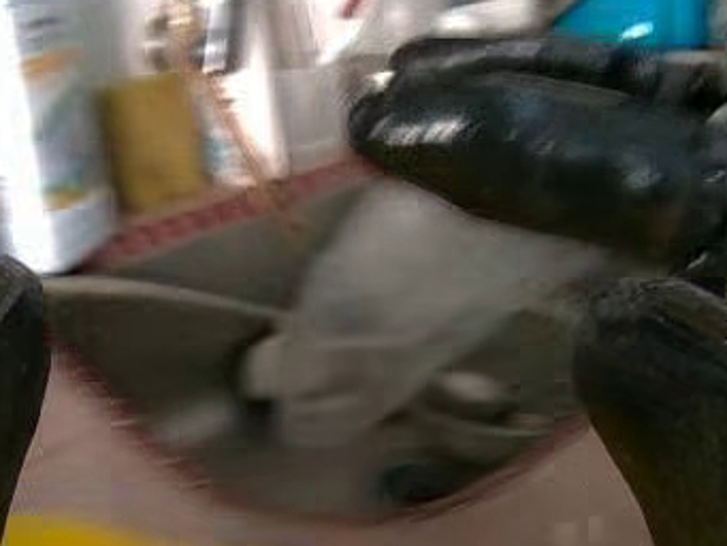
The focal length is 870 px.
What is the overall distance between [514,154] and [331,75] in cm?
51.8

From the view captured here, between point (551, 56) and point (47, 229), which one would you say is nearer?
point (551, 56)

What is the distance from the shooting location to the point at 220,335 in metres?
0.612

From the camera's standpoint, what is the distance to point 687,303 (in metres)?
0.093

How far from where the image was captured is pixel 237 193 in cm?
63.7

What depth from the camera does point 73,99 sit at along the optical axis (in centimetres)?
50.3

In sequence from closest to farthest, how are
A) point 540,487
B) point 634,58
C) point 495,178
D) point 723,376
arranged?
point 723,376
point 495,178
point 634,58
point 540,487

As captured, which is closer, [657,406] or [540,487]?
[657,406]

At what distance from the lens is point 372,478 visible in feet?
1.913

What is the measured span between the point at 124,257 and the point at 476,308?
23.3 centimetres

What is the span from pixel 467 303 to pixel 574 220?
395mm

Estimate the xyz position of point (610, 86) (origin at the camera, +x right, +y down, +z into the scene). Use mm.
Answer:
(57, -44, 209)

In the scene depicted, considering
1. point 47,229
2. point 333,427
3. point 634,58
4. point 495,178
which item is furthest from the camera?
point 333,427

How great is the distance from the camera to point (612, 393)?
0.099 meters

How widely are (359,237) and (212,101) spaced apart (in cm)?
14.6

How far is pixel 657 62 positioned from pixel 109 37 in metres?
0.476

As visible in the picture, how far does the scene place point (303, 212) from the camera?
2.130 ft

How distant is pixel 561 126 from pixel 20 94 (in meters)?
0.381

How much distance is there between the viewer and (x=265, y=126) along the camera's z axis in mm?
633

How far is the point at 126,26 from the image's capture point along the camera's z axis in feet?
1.979

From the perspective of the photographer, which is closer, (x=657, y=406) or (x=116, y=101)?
(x=657, y=406)

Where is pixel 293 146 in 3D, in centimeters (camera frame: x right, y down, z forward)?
(-5.6, -9.9, 66.2)

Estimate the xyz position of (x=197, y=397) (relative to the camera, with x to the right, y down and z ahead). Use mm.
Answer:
(-121, 90, 613)
